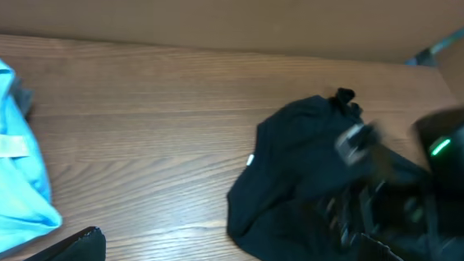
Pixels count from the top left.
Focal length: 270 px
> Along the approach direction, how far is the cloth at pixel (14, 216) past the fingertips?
Roughly 15.0 cm
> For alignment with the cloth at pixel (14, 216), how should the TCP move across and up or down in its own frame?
23.5 cm to the left / 11.8 cm down
